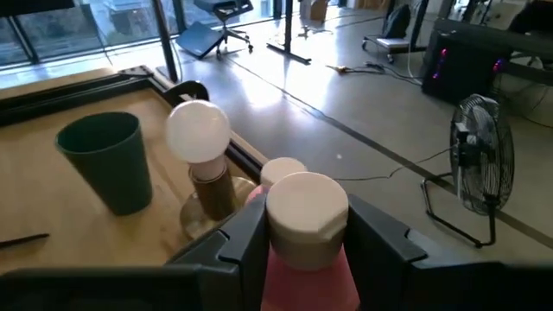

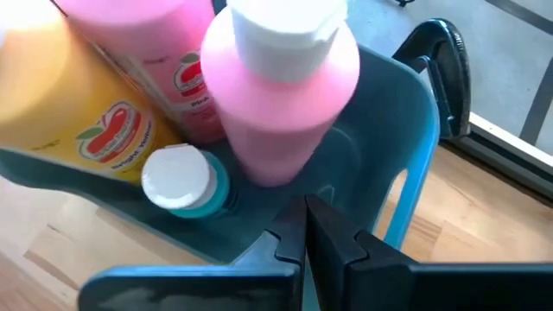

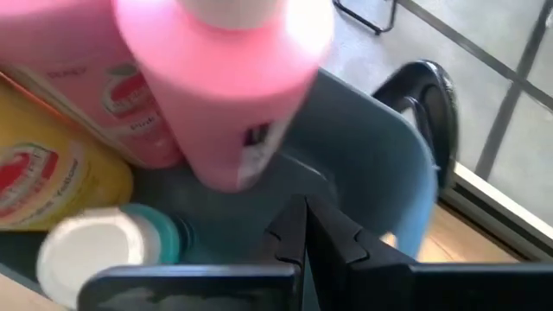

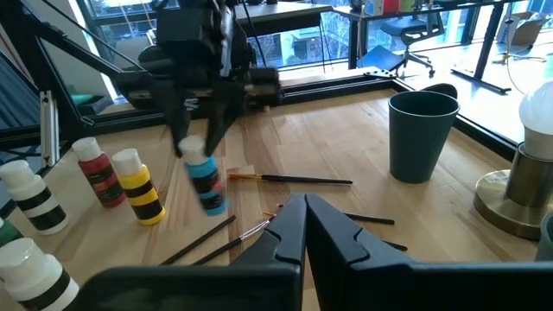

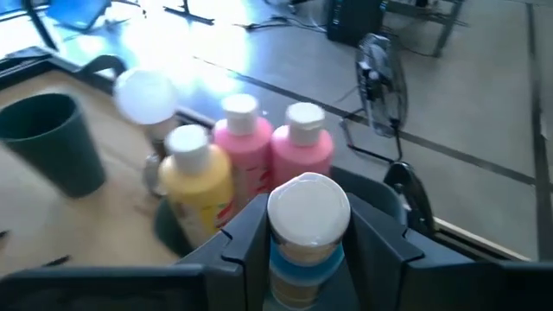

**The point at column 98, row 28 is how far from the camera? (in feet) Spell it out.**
Nine feet

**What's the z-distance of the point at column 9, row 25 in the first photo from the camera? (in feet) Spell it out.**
Eight feet

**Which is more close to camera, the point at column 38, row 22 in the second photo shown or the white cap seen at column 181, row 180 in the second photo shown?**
The point at column 38, row 22 in the second photo shown

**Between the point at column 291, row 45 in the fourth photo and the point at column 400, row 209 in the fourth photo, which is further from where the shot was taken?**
The point at column 291, row 45 in the fourth photo

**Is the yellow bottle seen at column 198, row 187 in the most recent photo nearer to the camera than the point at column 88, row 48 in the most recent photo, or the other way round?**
The yellow bottle seen at column 198, row 187 in the most recent photo

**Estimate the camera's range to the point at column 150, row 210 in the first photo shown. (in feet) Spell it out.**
One foot

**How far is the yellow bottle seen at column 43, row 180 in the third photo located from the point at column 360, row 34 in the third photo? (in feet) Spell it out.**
Five feet

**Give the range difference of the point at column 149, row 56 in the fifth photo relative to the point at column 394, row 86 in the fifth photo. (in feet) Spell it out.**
Three feet

